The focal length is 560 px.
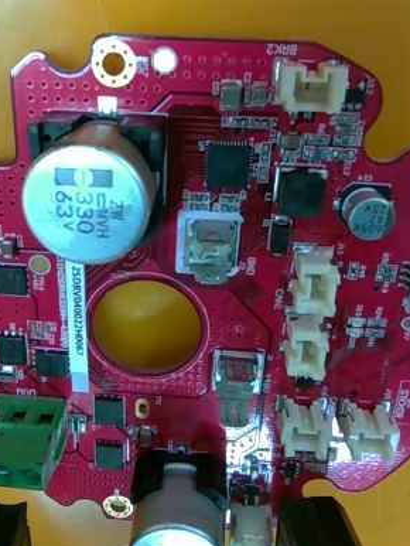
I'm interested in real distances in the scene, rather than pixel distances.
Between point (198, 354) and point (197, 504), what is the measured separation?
0.083 feet

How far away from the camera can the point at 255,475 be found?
10.6cm

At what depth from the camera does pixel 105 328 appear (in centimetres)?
9.6

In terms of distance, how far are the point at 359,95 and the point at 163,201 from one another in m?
0.030

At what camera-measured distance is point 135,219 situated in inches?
2.66

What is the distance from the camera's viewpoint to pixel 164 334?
9.8cm

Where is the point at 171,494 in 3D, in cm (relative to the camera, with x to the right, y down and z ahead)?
(-0.6, 3.8, 9.6)

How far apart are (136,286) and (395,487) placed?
81mm

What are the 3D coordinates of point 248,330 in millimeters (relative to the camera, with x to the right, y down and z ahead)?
(7, 9, 92)

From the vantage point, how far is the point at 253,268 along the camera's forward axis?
0.087m

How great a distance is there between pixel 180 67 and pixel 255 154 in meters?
0.016

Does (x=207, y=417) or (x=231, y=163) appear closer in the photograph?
(x=231, y=163)

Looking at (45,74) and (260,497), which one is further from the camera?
(260,497)

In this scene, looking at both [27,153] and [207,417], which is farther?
[207,417]

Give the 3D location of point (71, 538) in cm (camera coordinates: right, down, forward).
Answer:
(-3.0, 6.0, 12.5)

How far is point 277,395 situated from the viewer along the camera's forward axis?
3.82 inches

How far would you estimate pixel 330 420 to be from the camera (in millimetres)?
97

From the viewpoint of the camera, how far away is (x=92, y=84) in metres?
0.076

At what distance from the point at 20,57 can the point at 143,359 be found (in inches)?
2.13

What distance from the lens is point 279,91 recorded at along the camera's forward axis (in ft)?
0.233

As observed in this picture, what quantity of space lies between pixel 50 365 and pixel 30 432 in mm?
11
